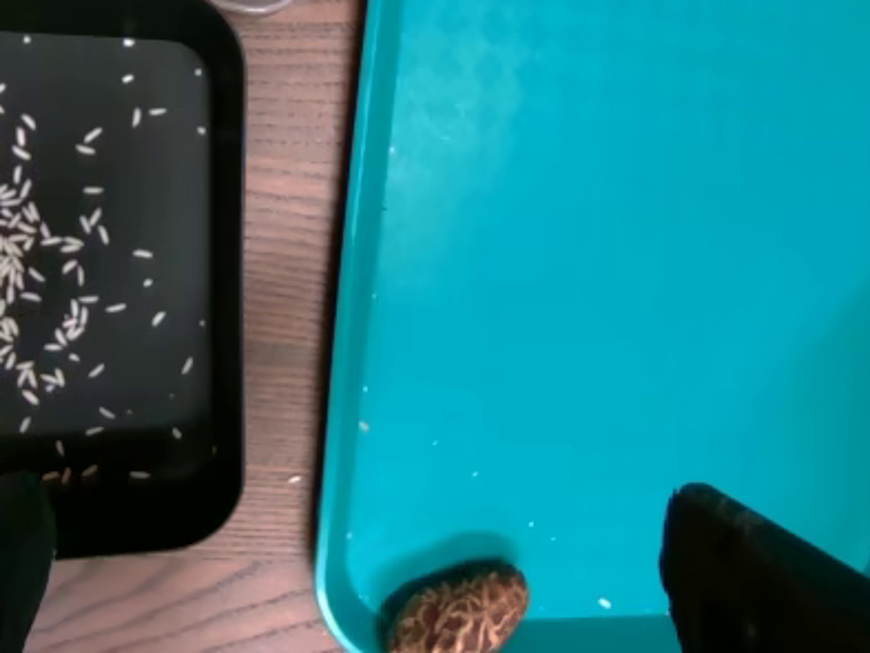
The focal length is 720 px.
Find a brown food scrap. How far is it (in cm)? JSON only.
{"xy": [459, 618], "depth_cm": 28.0}
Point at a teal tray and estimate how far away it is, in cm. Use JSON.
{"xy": [691, 43], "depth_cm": 30.8}
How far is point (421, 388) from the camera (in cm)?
29.6
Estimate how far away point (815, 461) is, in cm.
34.5
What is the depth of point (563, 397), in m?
0.311
